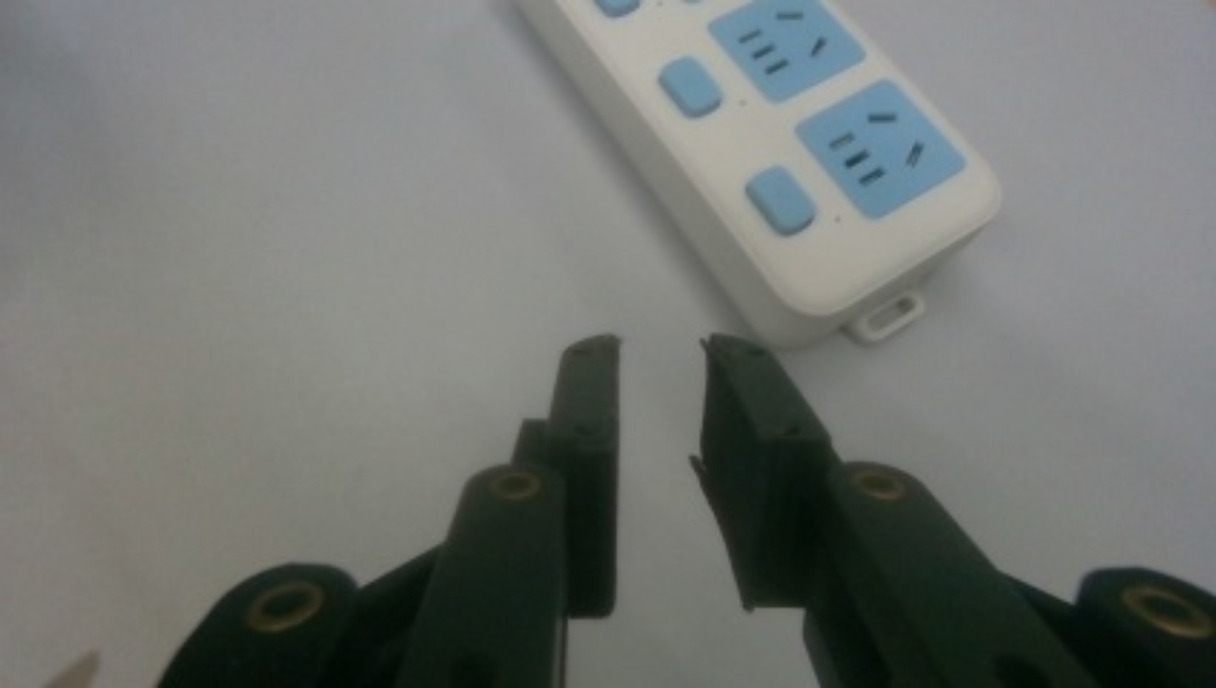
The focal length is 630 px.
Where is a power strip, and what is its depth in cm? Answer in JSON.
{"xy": [824, 187], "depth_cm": 16.2}
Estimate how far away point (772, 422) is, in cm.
7.7
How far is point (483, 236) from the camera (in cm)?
19.1
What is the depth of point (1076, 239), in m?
0.191
